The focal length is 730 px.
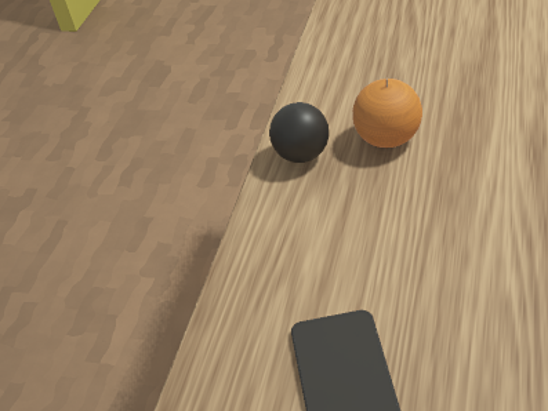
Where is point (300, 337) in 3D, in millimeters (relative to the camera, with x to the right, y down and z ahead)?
(24, 118, 646)

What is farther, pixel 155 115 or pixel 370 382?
pixel 155 115

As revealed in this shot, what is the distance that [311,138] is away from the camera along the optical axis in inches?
30.85

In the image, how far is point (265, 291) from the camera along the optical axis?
27.54 inches

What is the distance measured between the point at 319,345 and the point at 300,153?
237 millimetres

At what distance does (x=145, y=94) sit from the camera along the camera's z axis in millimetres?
2059

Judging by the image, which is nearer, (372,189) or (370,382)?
(370,382)

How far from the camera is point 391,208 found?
29.85 inches

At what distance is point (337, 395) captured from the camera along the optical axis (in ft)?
1.965

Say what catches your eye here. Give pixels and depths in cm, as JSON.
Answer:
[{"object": "ball", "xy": [298, 133], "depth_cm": 78.0}, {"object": "phone", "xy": [349, 399], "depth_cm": 59.5}]

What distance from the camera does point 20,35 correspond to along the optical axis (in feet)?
7.803

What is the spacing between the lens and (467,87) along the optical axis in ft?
2.920

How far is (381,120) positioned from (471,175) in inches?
4.47

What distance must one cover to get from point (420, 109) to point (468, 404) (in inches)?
13.44

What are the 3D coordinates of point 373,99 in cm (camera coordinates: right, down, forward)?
(10.7, -11.3, 78.5)

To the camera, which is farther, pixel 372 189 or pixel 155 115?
pixel 155 115

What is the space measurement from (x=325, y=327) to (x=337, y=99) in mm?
351

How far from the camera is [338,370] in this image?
2.021ft
